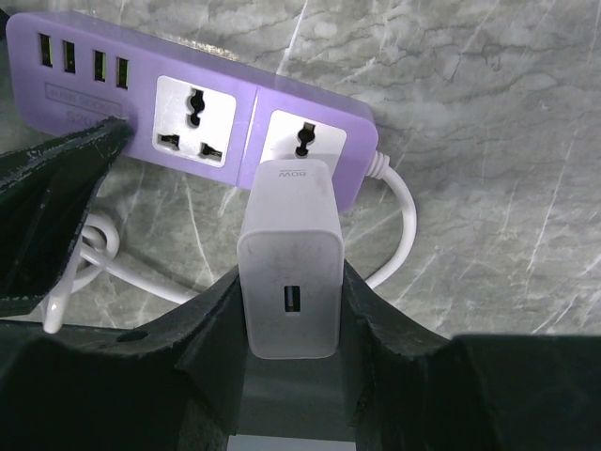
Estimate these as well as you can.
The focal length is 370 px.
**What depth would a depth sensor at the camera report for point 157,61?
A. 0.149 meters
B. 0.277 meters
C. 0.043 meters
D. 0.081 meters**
A

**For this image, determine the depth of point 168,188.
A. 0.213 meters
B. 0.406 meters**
A

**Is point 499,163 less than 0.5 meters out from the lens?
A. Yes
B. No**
A

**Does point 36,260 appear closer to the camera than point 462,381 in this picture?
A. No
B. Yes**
A

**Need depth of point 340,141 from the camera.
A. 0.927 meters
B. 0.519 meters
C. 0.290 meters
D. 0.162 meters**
D

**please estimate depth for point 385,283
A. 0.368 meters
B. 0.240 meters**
B

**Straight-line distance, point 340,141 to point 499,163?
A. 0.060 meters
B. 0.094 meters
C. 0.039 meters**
B

